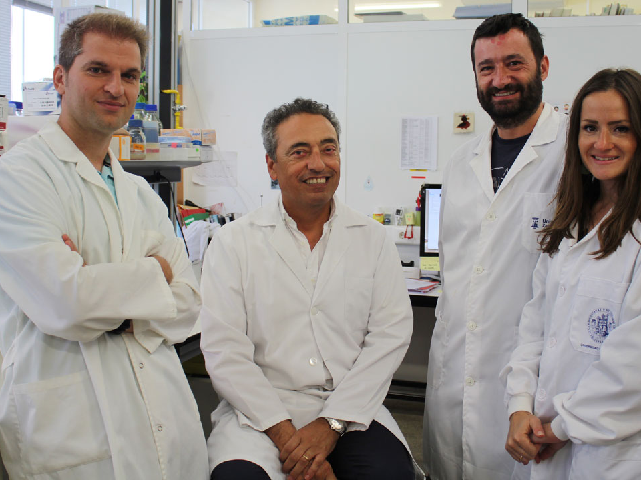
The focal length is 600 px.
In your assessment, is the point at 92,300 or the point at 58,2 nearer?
the point at 92,300

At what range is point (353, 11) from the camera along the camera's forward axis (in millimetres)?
4158

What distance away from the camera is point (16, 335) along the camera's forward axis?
135cm

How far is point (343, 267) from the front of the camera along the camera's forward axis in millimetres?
1839

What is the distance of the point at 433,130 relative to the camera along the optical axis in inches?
158

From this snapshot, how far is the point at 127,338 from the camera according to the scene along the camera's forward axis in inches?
55.5

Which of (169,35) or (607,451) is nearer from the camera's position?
(607,451)

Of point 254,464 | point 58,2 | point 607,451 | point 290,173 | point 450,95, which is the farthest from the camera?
point 450,95

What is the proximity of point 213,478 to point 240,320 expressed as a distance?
0.44 metres

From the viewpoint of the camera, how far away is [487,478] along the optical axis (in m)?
1.77

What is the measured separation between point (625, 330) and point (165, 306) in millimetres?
1030

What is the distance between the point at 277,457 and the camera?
160 cm

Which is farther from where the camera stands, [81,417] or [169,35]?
[169,35]

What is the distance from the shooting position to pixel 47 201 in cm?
133

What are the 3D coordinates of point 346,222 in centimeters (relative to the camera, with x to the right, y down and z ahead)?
(8, -6, 191)

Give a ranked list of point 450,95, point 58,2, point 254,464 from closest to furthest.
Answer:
point 254,464 → point 58,2 → point 450,95

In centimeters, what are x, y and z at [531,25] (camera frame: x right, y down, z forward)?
(65, -67, 186)

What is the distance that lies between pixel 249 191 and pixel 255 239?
2.59m

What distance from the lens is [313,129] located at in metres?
1.84

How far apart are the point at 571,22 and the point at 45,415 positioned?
374 centimetres

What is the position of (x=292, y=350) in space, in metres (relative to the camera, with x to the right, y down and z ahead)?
(-0.08, 0.32, 1.75)

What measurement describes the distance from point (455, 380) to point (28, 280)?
1241 mm

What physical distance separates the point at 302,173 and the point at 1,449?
41.7 inches
